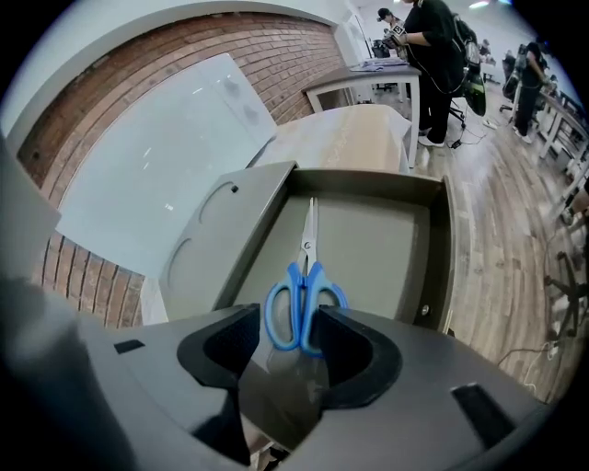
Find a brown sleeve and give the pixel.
No brown sleeve in view.
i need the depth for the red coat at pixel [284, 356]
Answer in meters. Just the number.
Not in view.
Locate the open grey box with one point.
[377, 247]
